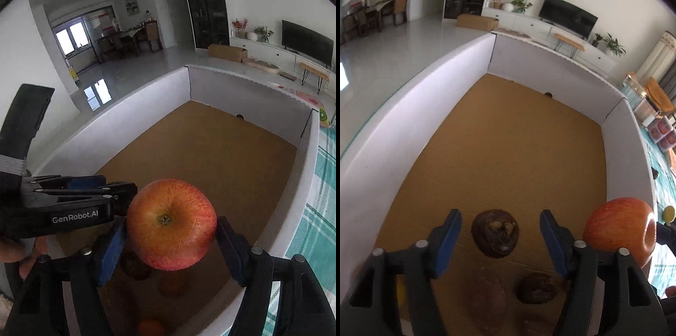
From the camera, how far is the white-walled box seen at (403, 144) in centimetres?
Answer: 14.5
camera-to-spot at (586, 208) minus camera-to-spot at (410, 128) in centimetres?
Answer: 6.4
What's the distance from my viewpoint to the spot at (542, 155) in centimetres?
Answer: 23.1
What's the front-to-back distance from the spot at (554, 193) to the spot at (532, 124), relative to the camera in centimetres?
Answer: 4.7
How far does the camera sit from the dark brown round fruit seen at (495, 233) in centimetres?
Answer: 12.1
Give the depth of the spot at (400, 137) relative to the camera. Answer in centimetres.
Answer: 13.5
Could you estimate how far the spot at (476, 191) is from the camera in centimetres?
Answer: 18.2
